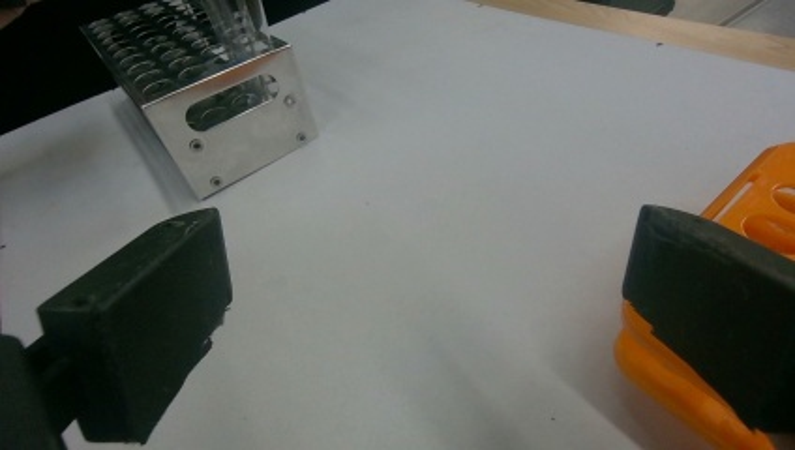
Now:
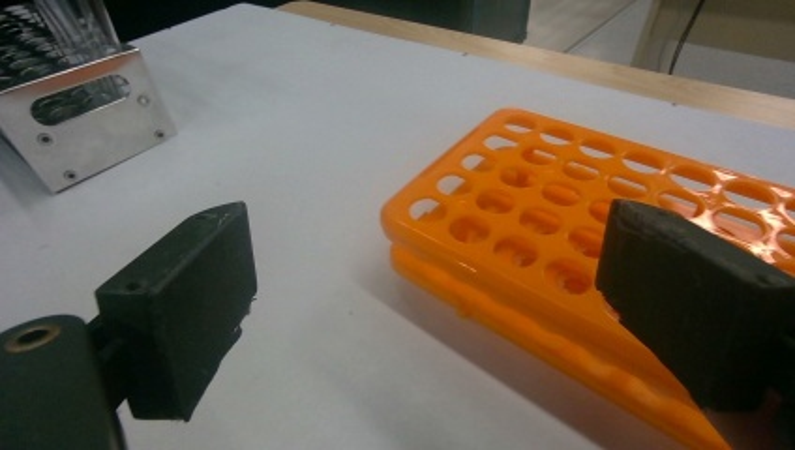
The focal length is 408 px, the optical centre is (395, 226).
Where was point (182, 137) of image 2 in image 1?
[324, 140]
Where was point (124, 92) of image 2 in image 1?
[271, 92]
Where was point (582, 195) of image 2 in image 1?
out of view
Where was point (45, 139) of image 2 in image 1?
[197, 145]
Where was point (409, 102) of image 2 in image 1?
[592, 108]
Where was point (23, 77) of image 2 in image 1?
[180, 80]
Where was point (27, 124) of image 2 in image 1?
[181, 130]
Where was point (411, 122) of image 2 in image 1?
[598, 137]
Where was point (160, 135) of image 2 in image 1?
[301, 138]
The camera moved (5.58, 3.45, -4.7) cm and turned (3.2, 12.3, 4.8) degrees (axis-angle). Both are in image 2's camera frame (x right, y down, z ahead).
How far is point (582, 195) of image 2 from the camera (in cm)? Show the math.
In image 1: out of view, so can't triangulate
Estimated depth ≈ 18.9 cm
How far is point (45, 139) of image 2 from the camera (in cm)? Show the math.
In image 1: (197, 145)
Lens distortion: small
With the camera's turn undone = (197, 145) rotated by (-3.2, -12.3, -4.8) degrees = (70, 182)
Disparity in y = 182 - 139 = 43 px
Pixels from centre = 182 - 226 = -44 px
Depth = (focal length × move down - pixels from centre × move ahead) / disparity = (408 × 3.45 - (-44) × (-4.7)) / 43 = (1407.6 - 206.8) / 43 = 1200.8 / 43 = 27.9 cm
